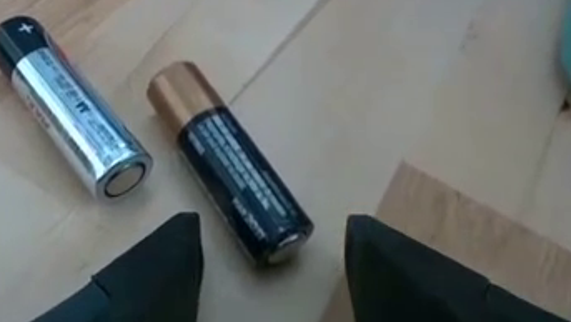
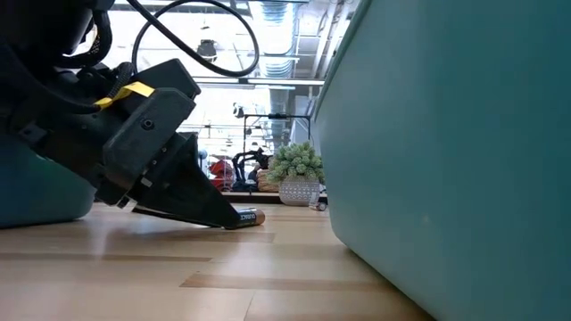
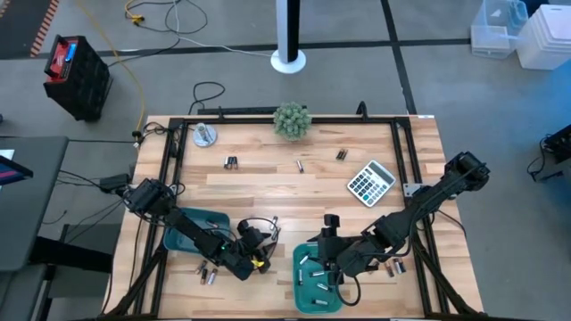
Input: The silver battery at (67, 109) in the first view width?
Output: 13 mm
